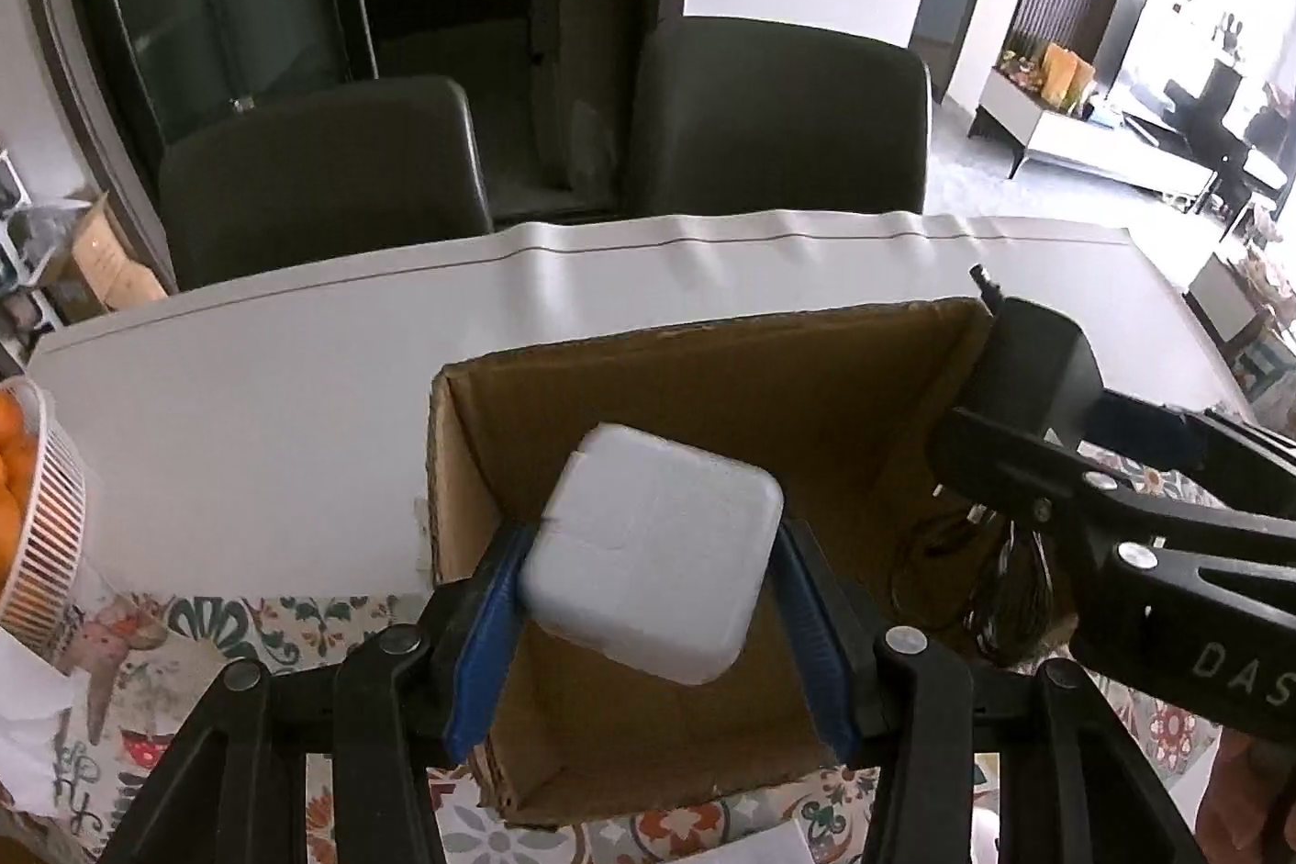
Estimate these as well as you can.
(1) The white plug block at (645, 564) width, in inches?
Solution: 1.6 inches
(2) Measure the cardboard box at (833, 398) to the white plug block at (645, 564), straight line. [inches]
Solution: 7.4 inches
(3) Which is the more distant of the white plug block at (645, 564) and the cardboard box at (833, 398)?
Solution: the cardboard box
